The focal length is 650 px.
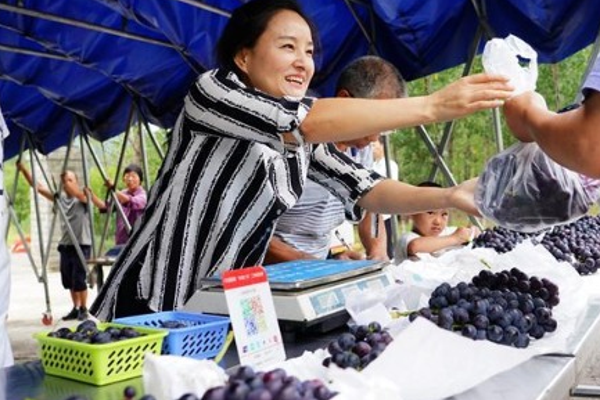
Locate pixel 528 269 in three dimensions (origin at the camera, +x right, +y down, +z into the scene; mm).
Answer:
(689, 209, 1926)

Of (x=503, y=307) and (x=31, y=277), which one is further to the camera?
(x=31, y=277)

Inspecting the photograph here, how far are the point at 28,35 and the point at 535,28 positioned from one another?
11.9 ft

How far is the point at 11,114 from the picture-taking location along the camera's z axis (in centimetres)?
742

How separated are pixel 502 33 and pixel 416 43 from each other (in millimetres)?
608

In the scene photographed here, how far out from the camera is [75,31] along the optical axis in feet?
17.1

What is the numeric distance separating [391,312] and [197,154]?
0.72 meters

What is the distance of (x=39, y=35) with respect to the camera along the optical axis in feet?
16.8

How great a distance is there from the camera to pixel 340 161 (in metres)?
2.46

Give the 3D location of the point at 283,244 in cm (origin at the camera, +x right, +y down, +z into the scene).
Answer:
(-7, 19, 285)

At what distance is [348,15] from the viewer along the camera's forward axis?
15.4 feet

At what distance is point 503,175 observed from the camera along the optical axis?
6.08 feet

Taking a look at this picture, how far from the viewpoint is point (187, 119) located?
6.19 ft

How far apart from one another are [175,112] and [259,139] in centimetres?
504

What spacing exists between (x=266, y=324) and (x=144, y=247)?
776 mm

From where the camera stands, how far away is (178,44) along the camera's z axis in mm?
5200

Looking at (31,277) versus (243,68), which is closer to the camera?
(243,68)

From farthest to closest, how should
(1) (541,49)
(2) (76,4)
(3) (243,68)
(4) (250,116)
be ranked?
(2) (76,4)
(1) (541,49)
(3) (243,68)
(4) (250,116)

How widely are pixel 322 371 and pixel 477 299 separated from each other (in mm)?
448

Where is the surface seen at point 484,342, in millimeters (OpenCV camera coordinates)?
(331, 256, 1156)

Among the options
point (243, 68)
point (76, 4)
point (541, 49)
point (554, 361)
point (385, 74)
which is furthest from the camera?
point (76, 4)

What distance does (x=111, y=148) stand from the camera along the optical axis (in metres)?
25.3

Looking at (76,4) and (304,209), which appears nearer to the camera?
(304,209)
